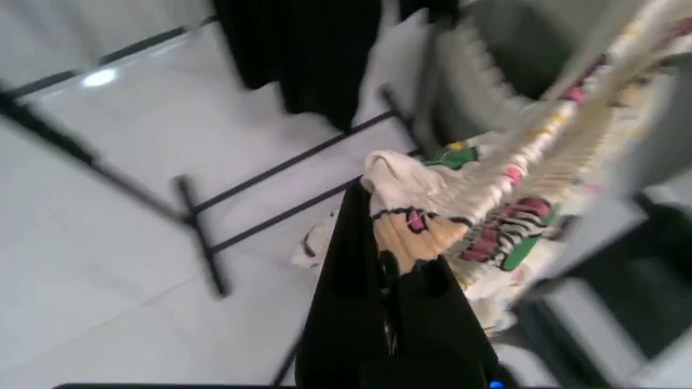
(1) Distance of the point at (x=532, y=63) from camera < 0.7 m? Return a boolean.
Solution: false
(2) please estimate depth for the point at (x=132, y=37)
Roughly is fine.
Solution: 1.24 m
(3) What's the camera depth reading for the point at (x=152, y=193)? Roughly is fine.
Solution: 1.08 m
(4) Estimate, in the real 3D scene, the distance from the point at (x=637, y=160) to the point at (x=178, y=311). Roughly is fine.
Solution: 1.42 m
